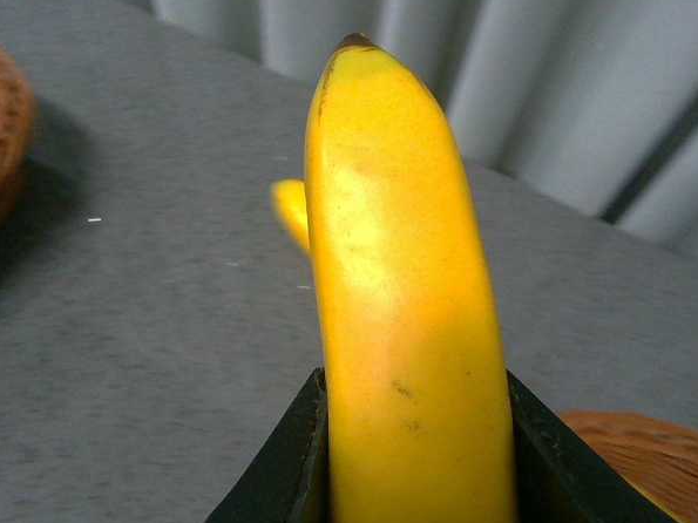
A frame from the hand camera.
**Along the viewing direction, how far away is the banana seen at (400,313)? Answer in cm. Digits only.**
7.2

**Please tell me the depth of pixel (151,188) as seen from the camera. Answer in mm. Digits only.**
358

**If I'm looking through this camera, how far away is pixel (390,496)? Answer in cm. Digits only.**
6.8

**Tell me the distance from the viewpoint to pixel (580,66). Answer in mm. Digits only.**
362

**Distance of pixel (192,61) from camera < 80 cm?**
Yes

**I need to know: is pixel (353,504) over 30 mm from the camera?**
Yes

